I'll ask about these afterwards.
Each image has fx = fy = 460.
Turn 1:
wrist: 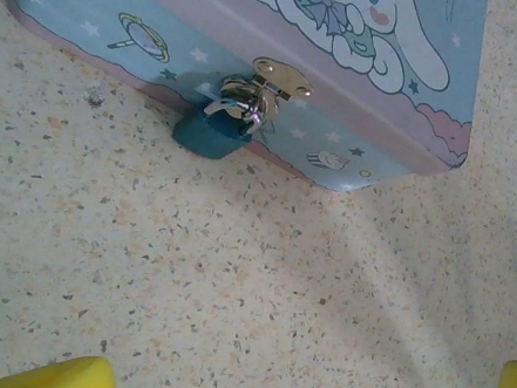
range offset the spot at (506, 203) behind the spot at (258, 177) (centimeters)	11.4
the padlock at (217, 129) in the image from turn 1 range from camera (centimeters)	17.9
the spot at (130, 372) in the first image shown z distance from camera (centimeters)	17.2
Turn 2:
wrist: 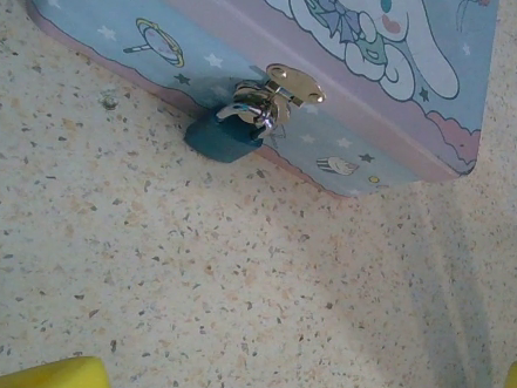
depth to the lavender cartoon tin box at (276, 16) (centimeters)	14.0
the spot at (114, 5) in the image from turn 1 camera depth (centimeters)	14.7
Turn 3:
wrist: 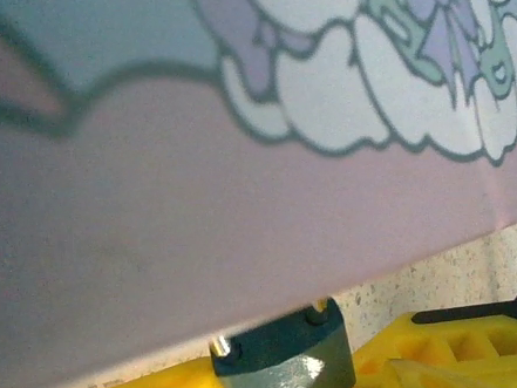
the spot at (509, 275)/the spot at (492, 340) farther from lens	spot at (509, 275)
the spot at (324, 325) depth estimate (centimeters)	8.0
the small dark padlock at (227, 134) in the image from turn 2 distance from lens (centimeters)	18.1
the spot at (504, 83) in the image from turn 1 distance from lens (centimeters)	36.0
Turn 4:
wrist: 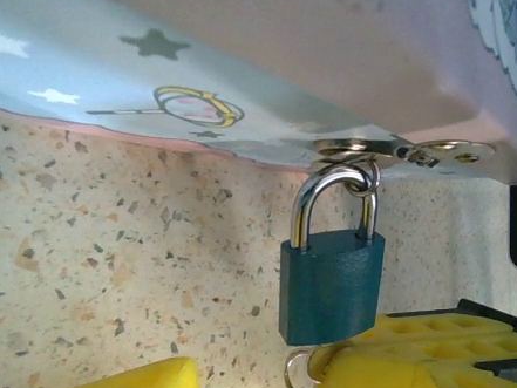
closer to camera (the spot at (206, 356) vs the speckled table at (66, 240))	speckled table at (66, 240)
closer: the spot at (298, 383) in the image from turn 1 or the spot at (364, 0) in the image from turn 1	spot at (364, 0) in the image from turn 1
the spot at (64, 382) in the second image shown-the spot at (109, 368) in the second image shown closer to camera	spot at (64, 382) in the second image shown
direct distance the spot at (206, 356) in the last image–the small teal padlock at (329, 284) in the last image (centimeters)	4.3
